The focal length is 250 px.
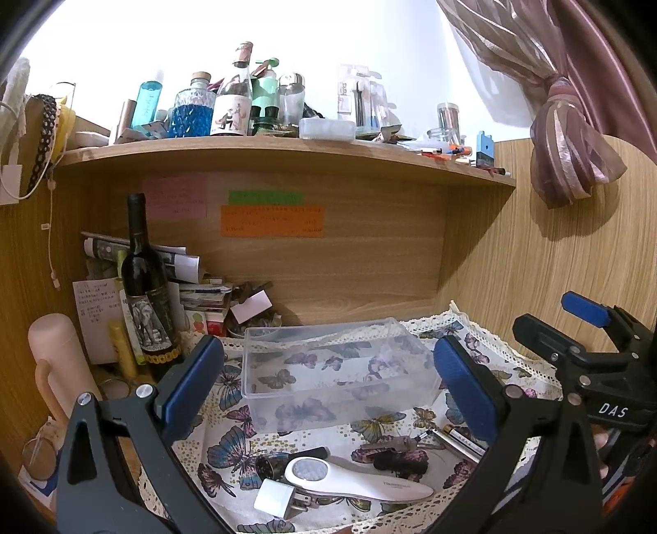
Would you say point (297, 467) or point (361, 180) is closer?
point (297, 467)

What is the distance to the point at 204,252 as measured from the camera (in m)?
0.463

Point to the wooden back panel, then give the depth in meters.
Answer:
[329, 267], 0.544 meters

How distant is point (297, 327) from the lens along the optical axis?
398 mm

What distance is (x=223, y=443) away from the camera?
22.5 centimetres

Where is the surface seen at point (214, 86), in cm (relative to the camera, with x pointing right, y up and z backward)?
(-21.1, 33.1, -34.4)

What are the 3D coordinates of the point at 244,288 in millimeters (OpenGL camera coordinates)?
(-155, -42, -446)

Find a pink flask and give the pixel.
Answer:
[56, 357]

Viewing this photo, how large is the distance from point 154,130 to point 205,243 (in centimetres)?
25.5

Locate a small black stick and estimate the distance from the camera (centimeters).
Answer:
[314,453], 23.2 centimeters

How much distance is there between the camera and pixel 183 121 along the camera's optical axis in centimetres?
24.4

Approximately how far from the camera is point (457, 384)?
0.082m

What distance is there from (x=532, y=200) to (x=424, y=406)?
1.310 feet

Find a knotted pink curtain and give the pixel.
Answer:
[571,144]

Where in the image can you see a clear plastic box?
(337,374)

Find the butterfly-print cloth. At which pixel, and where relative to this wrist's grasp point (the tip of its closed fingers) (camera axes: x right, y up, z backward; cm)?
(230, 452), offset (-11.3, -18.1, -8.6)

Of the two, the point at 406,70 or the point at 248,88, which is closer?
the point at 248,88

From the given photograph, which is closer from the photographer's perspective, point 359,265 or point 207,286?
point 207,286

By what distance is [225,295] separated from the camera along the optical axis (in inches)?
15.58

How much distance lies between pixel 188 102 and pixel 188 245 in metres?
0.289

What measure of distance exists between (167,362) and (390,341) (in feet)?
1.238

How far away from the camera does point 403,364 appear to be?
39.6 cm

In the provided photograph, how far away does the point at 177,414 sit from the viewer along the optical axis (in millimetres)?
60
